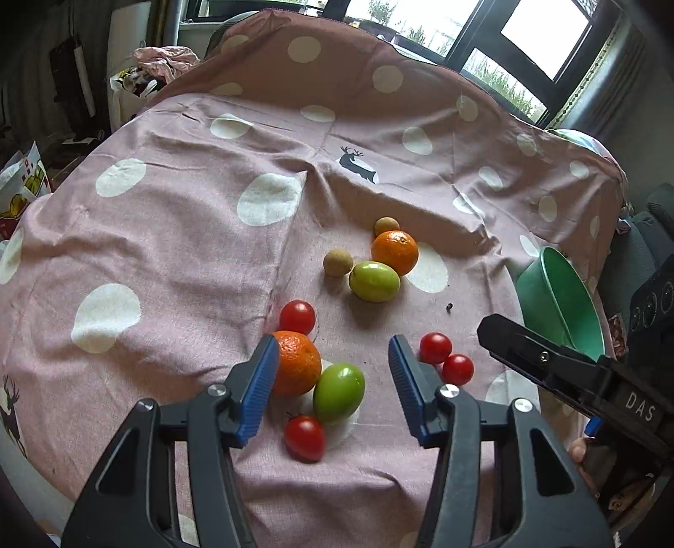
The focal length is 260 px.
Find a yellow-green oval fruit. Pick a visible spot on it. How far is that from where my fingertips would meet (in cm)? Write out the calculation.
Where the fingertips would meet: pixel (337, 343), depth ≈ 13.1 cm
Yellow-green oval fruit: pixel (373, 281), depth ≈ 21.0 cm
Forward = object depth - fingertip depth = 21.0 - 13.1 = 7.9 cm
Right of the fingertips ≈ 2.9 cm
Down from the fingertips ≈ -3.0 cm
Straight-line distance = sqrt(forward^2 + right^2 + down^2) = sqrt(7.9^2 + 2.9^2 + (-3.0)^2) = 8.9 cm
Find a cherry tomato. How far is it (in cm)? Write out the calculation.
Pixel: (296, 318)
Edges: (279, 313), (316, 320)
Span in pixels = sqrt((316 - 279)^2 + (320 - 313)^2) = 38 px
Real span ≈ 2.6 cm
Distance from the camera = focal length * real span / span in pixels = 260 * 2.6 / 38 = 17.8 cm
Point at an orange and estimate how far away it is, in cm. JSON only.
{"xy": [294, 362], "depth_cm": 14.2}
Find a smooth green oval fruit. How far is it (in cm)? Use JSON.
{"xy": [338, 393], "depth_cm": 14.8}
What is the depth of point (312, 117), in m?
0.402
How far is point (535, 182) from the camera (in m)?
0.483
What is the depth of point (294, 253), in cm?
22.3
